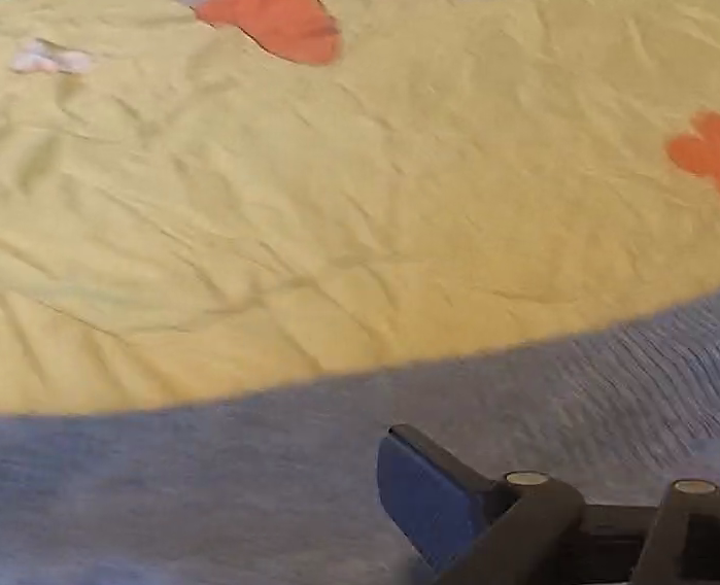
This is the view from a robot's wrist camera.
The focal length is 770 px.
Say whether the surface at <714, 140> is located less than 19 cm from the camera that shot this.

no

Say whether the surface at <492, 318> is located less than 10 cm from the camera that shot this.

no

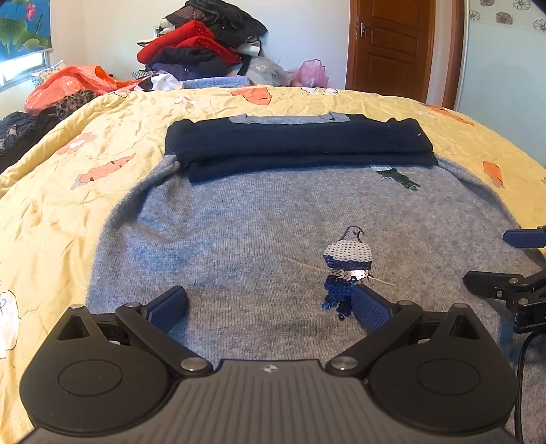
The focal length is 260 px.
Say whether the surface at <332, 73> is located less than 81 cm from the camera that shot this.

no

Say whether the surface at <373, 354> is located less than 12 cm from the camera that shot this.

yes

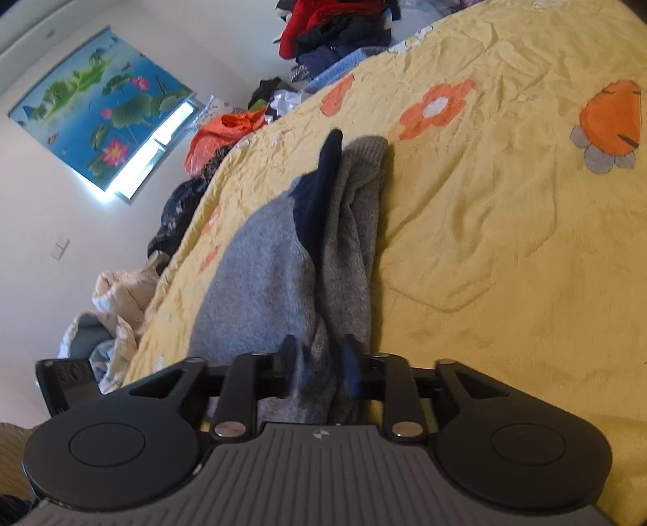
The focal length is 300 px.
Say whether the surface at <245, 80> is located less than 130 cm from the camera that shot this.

no

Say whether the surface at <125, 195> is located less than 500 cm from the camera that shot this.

yes

